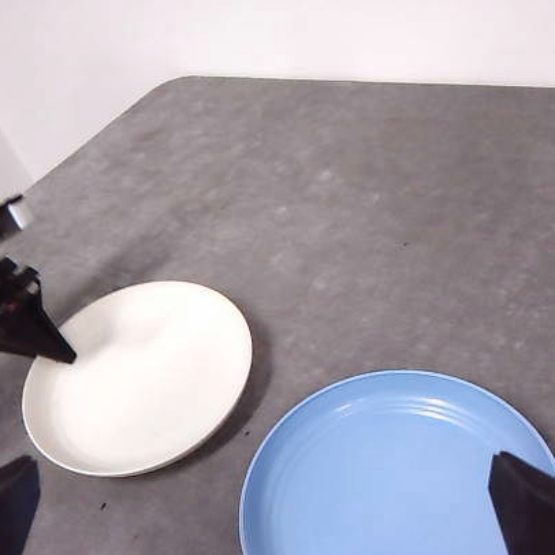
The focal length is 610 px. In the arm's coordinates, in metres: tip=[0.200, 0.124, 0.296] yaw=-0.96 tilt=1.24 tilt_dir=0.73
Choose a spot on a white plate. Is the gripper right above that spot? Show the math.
White plate: at (157, 376)
Going straight down, the gripper lands: below the image
Gap right in the image ≈ -0.180 m
Gap up in the image ≈ 0.308 m
Image right, in the arm's axes = (cos(yaw), sin(yaw)) = (cos(-0.96), sin(-0.96)) = (0.574, -0.819)
Image up, in the arm's axes = (-sin(yaw), cos(yaw)) = (0.819, 0.574)
Move = gap right × image right + gap up × image up = -0.180 × (0.574, -0.819) + 0.308 × (0.819, 0.574) = (0.149, 0.324) m
Target = tip + move = (0.200, 0.124) + (0.149, 0.324) = (0.349, 0.448) m
Distance to move = √(0.149² + 0.324²) = 0.357 m
Lined up (within 0.02 m)? 0.357 ≥ 0.02, so no
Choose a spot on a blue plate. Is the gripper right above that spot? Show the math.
Blue plate: at (376, 554)
Going straight down, the gripper lands: below the image
Gap right in the image ≈ -0.012 m
Gap up in the image ≈ 0.123 m
Image right, in the arm's axes = (cos(yaw), sin(yaw)) = (cos(-0.96), sin(-0.96)) = (0.574, -0.819)
Image up, in the arm's axes = (-sin(yaw), cos(yaw)) = (0.819, 0.574)
Move = gap right × image right + gap up × image up = -0.012 × (0.574, -0.819) + 0.123 × (0.819, 0.574) = (0.094, 0.080) m
Target = tip + move = (0.200, 0.124) + (0.094, 0.080) = (0.294, 0.204) m
Distance to move = √(0.094² + 0.080²) = 0.123 m
Lined up (within 0.02 m)? 0.123 ≥ 0.02, so no
